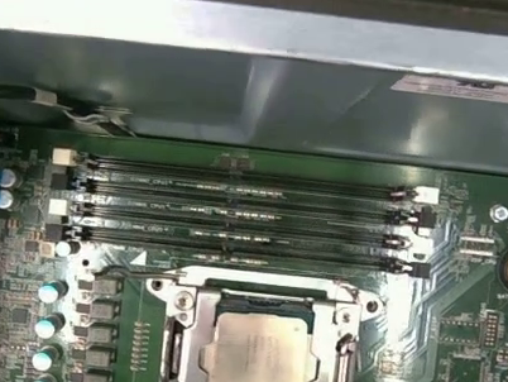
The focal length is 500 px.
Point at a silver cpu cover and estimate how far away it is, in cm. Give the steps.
Pixel: (247, 333)
Edge pixels: (163, 349), (354, 369)
Span in pixels = √((354 - 163)² + (369 - 349)²) = 192 px
Actual span ≈ 8.2 cm
Depth = focal length × actual span / span in pixels = 500 × 8.2 / 192 = 21.4 cm
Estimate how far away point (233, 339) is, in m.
0.21
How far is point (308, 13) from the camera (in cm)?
6.9
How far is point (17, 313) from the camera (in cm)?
21.8
